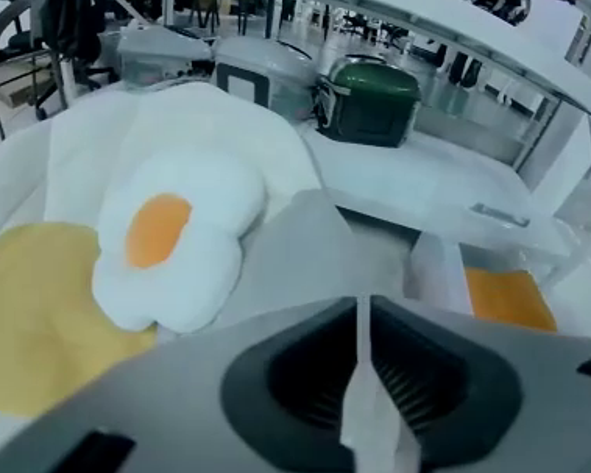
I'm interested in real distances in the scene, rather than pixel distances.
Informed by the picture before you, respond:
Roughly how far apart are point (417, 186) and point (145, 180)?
60.7cm

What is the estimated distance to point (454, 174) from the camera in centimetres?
64.2

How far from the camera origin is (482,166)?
28.16 inches

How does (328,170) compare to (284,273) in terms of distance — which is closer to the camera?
(284,273)

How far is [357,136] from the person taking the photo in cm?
66.3

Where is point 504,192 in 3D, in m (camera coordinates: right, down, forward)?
(0.721, -0.124, 0.605)

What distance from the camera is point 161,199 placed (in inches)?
13.50

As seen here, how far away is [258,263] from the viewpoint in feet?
0.890

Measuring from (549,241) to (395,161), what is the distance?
0.552m

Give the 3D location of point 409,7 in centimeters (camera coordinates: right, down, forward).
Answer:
(15.3, -34.9, 22.3)

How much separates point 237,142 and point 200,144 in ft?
0.213

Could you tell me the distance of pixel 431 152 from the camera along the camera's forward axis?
725mm

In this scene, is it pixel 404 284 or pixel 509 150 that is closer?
pixel 404 284

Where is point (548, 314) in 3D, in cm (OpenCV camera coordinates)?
(56.5, 22.9, 35.8)

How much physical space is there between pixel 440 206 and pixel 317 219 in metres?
0.406

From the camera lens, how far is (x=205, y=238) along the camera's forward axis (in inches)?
11.38

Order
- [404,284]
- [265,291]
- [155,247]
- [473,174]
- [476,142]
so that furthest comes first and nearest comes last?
[476,142] → [473,174] → [404,284] → [155,247] → [265,291]

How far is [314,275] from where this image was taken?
0.249 metres

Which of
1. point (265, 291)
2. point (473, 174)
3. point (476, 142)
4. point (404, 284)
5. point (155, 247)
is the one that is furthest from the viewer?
point (476, 142)

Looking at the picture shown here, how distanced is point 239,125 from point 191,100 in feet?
0.490

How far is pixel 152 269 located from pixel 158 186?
0.131 metres

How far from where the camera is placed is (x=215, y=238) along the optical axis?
286 mm

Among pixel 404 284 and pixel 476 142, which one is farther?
pixel 476 142
